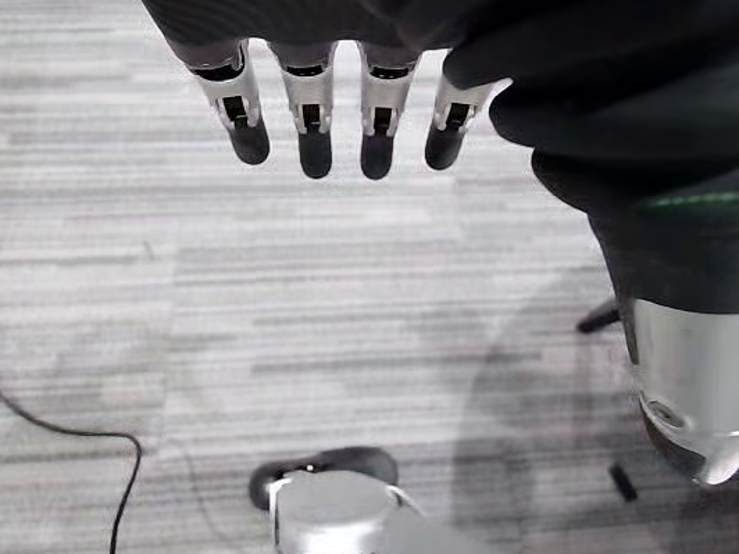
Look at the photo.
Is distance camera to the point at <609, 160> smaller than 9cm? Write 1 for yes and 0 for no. 1
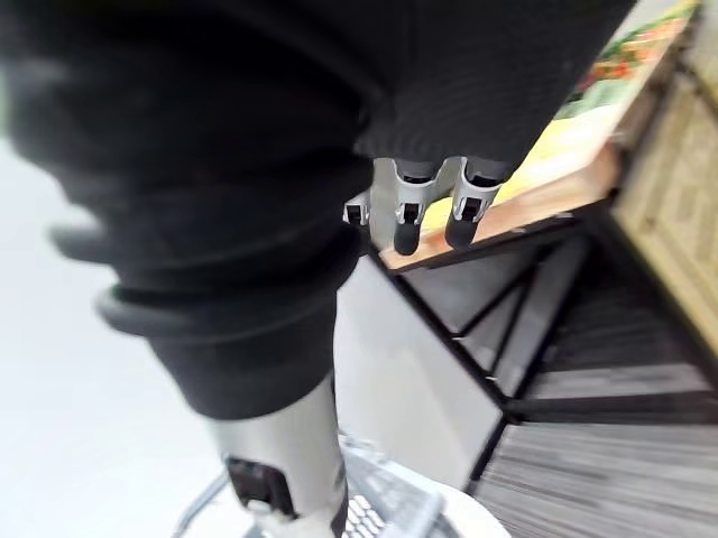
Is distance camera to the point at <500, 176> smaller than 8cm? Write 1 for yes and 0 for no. 0
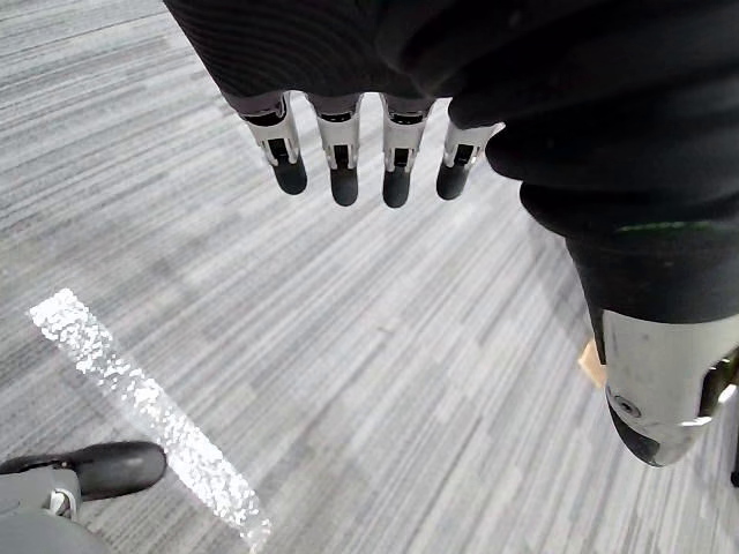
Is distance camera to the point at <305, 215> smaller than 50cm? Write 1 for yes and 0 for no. 0
